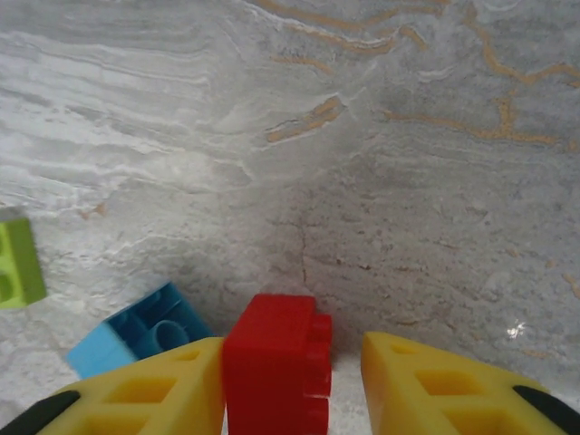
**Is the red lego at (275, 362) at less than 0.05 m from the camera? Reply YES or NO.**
NO

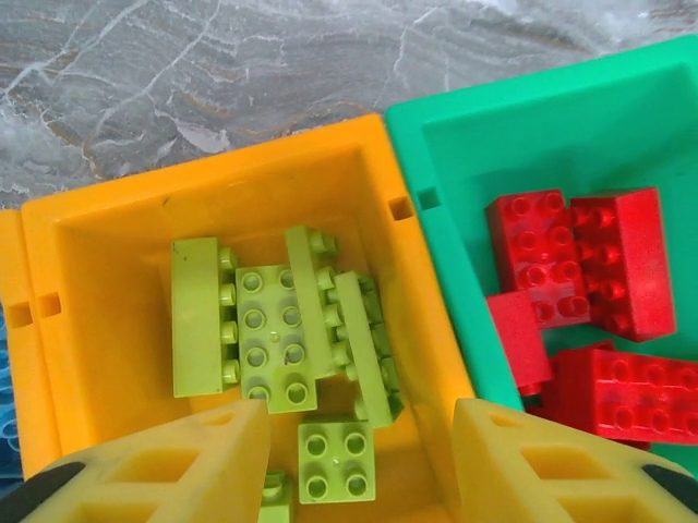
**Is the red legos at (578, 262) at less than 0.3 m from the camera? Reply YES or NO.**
YES

